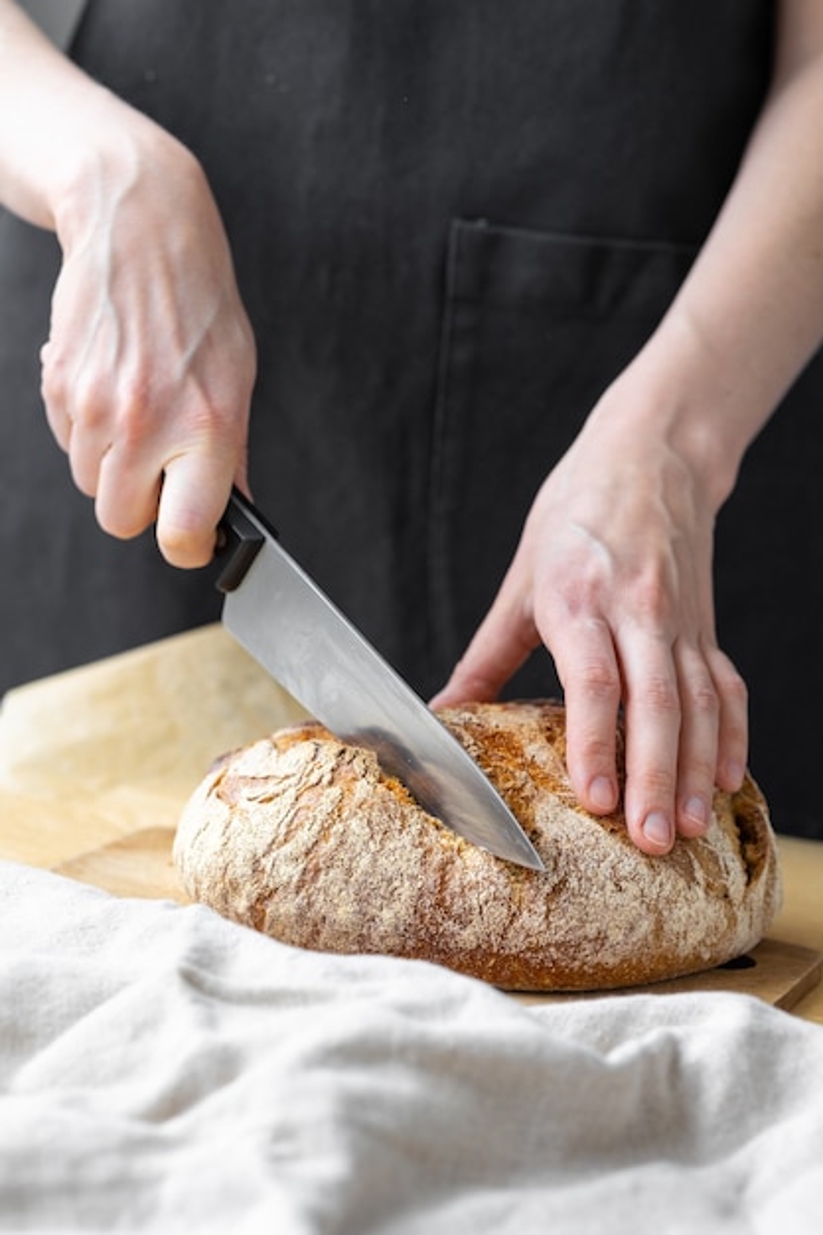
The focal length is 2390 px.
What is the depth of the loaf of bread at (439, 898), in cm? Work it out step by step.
Edge pixels: (172, 845), (775, 845)
Real span ≈ 20.6 cm
Apparent span = 775 - 172 = 603 px
Distance from the camera = focal length × real span / apparent span = 2390 × 20.6 / 603 = 81.6 cm
